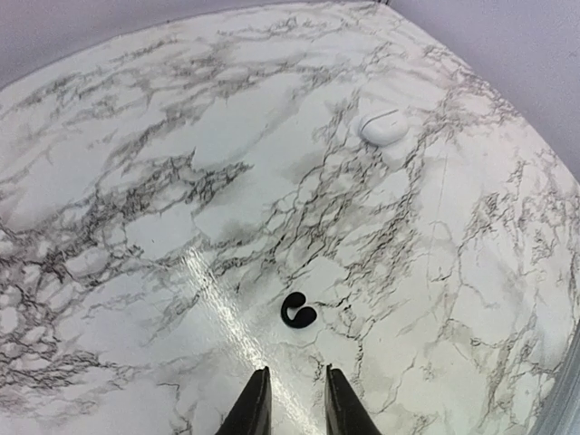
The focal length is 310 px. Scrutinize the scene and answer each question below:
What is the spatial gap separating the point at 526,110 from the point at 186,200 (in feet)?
2.250

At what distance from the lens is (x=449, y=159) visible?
34.1 centimetres

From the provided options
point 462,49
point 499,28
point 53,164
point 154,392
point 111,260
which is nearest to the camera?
point 154,392

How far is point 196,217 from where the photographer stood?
0.239 m

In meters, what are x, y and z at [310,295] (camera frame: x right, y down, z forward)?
(0.011, 0.054, 0.227)

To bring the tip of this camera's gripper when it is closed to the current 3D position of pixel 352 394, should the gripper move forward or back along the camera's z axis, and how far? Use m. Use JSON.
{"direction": "back", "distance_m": 0.021}

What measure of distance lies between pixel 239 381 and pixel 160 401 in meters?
0.057

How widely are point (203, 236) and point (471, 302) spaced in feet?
0.816

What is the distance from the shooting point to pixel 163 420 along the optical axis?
16.3cm

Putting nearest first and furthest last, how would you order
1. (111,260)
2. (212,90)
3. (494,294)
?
(111,260) → (494,294) → (212,90)

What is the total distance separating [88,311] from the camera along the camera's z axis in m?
0.185

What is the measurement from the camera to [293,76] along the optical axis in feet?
1.159

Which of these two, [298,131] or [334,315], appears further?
[298,131]

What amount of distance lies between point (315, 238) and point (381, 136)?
0.141m

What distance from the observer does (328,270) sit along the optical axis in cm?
24.0

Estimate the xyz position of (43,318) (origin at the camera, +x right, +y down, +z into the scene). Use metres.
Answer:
(-0.193, 0.073, 0.171)

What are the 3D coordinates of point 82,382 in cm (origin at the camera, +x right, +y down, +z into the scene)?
(-15.1, 11.2, 15.9)

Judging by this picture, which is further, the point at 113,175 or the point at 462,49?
the point at 462,49

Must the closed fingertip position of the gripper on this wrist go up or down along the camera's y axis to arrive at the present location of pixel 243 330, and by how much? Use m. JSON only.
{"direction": "down", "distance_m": 0.022}

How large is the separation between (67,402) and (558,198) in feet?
2.169

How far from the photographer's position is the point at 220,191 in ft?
0.837

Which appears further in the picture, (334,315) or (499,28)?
(499,28)

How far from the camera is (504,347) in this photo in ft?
0.770

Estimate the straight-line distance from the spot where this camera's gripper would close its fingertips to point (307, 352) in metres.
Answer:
0.120

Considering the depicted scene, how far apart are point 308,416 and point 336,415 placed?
14.4cm

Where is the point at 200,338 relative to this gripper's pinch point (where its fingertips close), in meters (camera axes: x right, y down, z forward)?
(-0.067, 0.027, 0.103)

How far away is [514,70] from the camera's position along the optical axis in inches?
19.08
